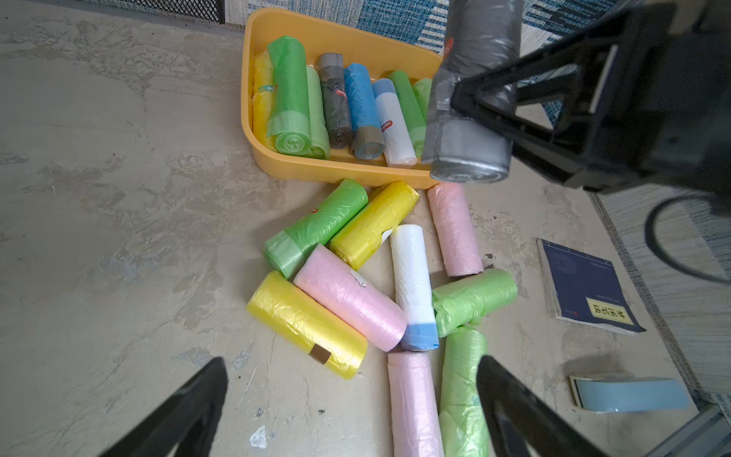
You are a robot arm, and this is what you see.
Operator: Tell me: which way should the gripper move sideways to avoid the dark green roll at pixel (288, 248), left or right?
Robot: right
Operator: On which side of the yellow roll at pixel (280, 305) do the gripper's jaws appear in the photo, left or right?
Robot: right
